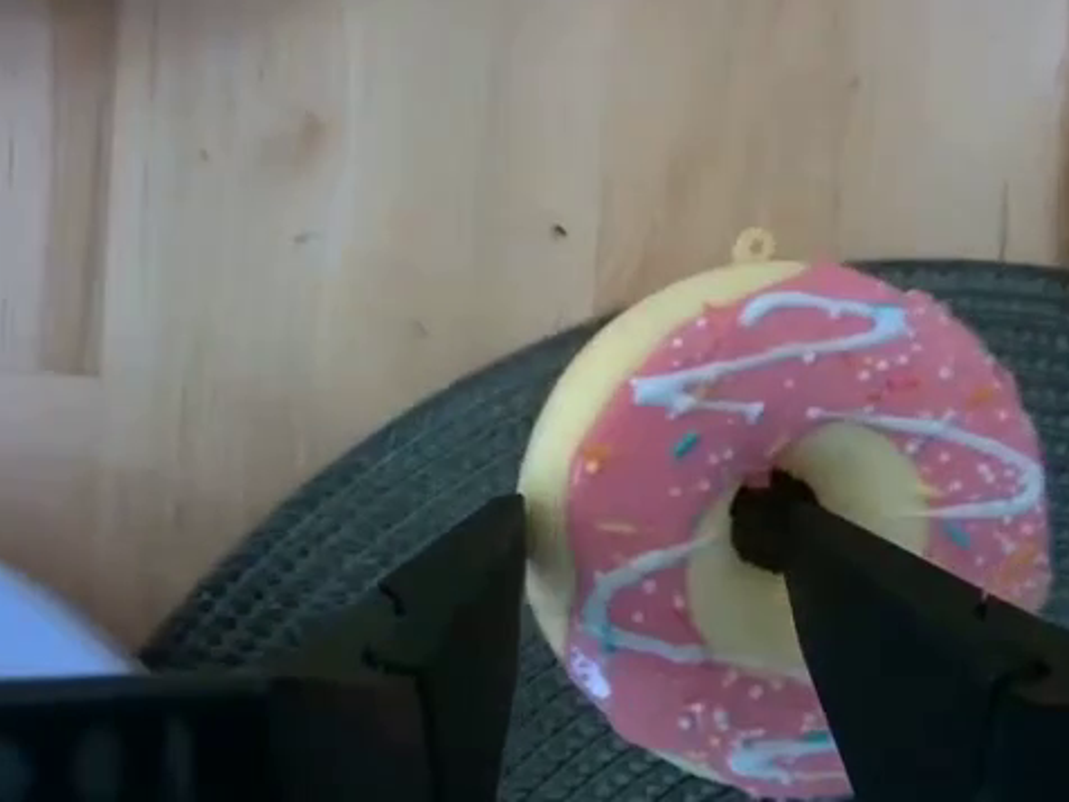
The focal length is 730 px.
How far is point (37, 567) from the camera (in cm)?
12.7
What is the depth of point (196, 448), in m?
0.13
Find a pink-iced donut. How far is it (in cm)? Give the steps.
Pixel: (818, 421)
Opposite edges: (586, 693), (966, 327)
Size in pixels = sqrt((966 - 586)^2 + (693 - 327)^2) = 528 px
Actual size: about 7.9 cm
Depth = focal length * actual size / size in pixels = 730 * 7.9 / 528 = 10.9 cm
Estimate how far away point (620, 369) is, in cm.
10.6
